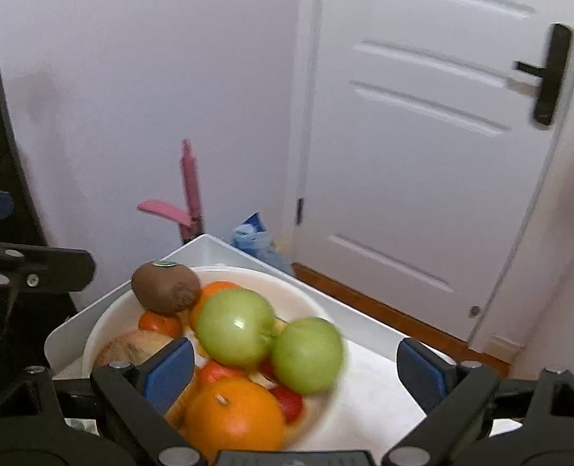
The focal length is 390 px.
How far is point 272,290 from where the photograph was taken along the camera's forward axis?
340mm

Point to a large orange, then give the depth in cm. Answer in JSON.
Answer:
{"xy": [235, 420], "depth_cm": 19.9}

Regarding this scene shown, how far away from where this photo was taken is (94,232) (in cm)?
80.3

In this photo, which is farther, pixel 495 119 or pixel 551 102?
pixel 495 119

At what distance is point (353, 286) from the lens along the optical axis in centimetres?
147.9

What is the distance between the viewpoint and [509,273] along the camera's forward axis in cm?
107.2

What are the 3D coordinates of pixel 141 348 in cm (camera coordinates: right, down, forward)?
(-9.1, 7.1, 22.5)

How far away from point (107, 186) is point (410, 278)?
1.002 metres

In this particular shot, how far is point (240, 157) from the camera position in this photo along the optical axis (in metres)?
1.159

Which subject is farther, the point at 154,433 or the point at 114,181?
the point at 114,181

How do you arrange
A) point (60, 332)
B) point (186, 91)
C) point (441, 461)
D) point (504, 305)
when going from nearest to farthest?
point (441, 461) → point (60, 332) → point (186, 91) → point (504, 305)

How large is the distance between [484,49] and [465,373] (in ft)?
3.380

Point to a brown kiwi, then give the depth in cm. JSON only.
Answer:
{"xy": [165, 287], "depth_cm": 27.2}

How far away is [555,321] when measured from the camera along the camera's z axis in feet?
2.957

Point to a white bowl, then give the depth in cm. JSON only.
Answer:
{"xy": [287, 285], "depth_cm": 33.7}

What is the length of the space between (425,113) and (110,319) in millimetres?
1002

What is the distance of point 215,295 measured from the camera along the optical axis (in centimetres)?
26.0

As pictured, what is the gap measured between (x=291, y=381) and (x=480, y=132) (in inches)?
37.88

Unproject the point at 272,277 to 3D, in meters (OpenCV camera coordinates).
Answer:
(-0.013, 0.039, 0.343)

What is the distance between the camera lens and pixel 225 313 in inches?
9.68
